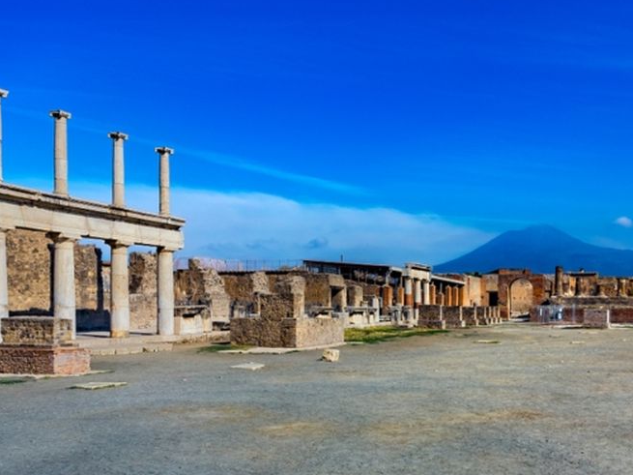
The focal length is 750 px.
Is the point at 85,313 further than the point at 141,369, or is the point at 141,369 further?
the point at 85,313

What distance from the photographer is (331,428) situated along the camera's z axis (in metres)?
8.23

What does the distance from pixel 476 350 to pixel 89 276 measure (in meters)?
21.0

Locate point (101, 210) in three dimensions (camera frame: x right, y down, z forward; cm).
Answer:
(-704, -89, 2433)

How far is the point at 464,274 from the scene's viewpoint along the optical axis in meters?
79.3

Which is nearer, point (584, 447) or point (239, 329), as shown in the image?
point (584, 447)

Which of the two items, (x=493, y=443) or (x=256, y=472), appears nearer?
(x=256, y=472)

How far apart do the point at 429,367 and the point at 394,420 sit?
7.24 metres

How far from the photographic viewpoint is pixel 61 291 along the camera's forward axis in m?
22.6

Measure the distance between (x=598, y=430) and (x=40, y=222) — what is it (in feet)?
58.4

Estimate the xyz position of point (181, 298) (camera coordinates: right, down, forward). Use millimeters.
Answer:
(-7565, 3406, 41560)

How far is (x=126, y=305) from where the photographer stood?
2541 centimetres

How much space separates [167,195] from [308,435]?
21.5m

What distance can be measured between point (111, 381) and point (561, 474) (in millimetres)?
9130

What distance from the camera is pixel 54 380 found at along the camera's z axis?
1334 centimetres

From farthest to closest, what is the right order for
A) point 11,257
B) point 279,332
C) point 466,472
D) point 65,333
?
point 11,257, point 279,332, point 65,333, point 466,472

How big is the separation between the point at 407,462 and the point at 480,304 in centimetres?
7347

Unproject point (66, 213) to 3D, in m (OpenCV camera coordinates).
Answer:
(-7.73, -0.75, 22.88)

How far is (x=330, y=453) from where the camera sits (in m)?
6.92

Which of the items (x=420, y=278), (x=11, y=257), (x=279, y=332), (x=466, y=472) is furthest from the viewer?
(x=420, y=278)

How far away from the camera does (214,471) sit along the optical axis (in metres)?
6.22

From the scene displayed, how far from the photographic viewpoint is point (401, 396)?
10907 millimetres

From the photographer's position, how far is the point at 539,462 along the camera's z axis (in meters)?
6.52
